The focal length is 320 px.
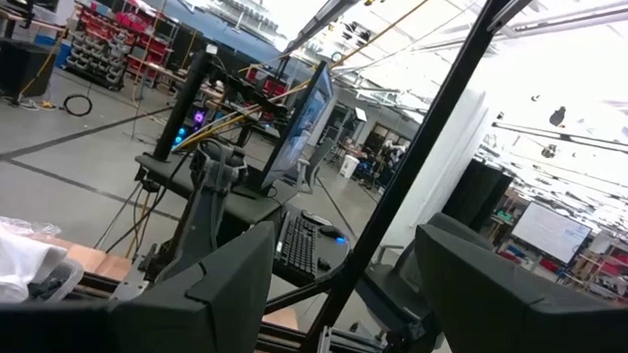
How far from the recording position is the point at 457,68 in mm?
626

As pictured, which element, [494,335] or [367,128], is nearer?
[494,335]

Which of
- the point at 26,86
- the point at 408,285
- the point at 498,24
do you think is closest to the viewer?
the point at 498,24

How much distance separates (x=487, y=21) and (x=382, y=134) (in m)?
4.736

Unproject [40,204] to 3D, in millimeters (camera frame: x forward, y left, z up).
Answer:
(2163, 1848, -189)

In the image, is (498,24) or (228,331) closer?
(228,331)

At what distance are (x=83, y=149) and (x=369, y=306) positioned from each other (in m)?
3.020

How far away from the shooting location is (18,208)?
2.036m

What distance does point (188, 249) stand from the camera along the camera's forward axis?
1.313 ft

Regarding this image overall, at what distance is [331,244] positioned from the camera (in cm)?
132.5

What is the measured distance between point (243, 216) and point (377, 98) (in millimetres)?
4518

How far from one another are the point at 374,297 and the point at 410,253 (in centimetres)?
55.1

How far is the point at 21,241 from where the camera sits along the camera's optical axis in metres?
0.410

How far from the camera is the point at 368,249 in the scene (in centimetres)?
72.3

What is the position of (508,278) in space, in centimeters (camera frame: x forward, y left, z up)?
(6.6, -4.1, -2.1)

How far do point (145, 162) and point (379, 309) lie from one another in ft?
5.167

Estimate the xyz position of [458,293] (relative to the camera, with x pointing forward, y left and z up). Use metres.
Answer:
(0.079, -0.036, -0.029)

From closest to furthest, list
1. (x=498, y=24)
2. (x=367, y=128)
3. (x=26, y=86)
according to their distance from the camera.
1. (x=498, y=24)
2. (x=26, y=86)
3. (x=367, y=128)

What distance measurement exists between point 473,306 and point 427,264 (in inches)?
0.88

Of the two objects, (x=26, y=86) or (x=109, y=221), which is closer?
(x=109, y=221)

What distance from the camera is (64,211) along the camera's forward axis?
2.188 meters

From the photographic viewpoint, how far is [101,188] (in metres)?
2.632

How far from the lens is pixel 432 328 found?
0.841m
